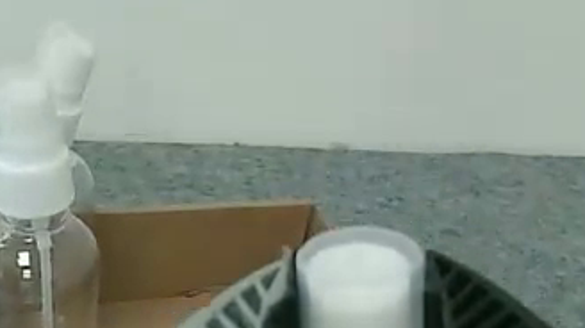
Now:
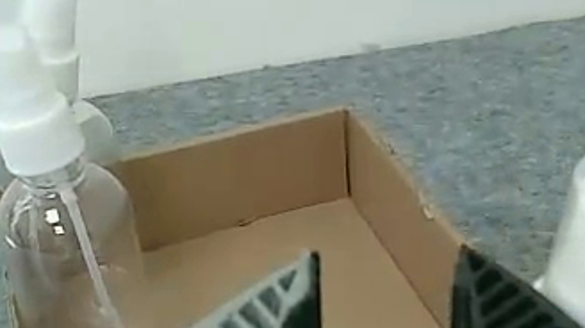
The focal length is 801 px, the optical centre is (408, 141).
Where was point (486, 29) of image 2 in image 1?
[450, 149]
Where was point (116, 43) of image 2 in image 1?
[97, 93]
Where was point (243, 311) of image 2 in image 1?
on the gripper
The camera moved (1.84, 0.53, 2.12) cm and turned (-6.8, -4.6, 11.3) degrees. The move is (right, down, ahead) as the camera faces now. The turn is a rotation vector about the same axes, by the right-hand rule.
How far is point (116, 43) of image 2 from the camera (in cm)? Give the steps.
In image 1: (97, 93)
Lens distortion: small
Corrected for the turn = (97, 93) rotated by (6.8, 4.6, -11.3) degrees = (153, 55)
Parallax in x = 153 - 116 = 37 px
Pixels from centre = 153 - 408 = -255 px
Depth = (focal length * move right - pixels from centre * move ahead) / parallax = (801 * 1.84 - (-255) * 2.12) / 37 = (1473.84 - (-540.6)) / 37 = 2014.44 / 37 = 54.4 cm
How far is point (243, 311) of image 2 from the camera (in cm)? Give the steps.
In image 1: it moves with the camera, so can't triangulate
Estimated depth ~ 11.2 cm
